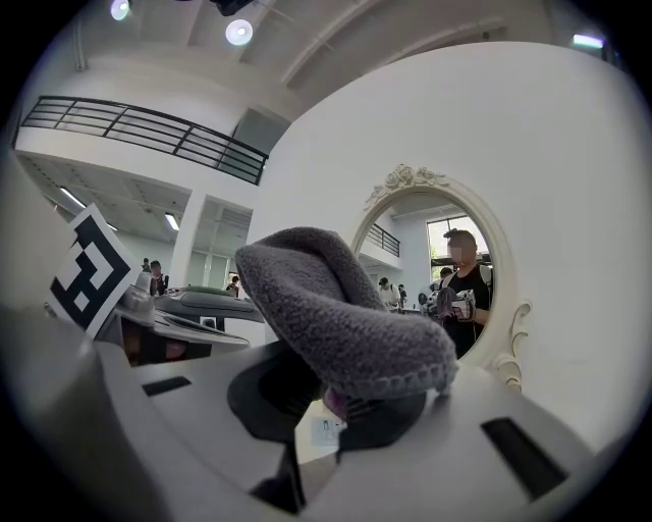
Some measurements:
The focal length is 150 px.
(1) Depth reading at pixel x=406, y=176 in cm?
Solution: The camera is 43.2 centimeters from pixel x=406, y=176.
(2) What depth does the camera see pixel x=234, y=161 at in cm?
Solution: I'd estimate 234.8 centimeters.
(3) what depth is pixel x=259, y=165 at
Measure in cm.
Solution: Estimated at 260.3 centimeters.
(4) What is the distance between pixel x=252, y=310 and pixel x=406, y=176, measured point to point in cm?
Solution: The distance is about 95.6 centimeters.
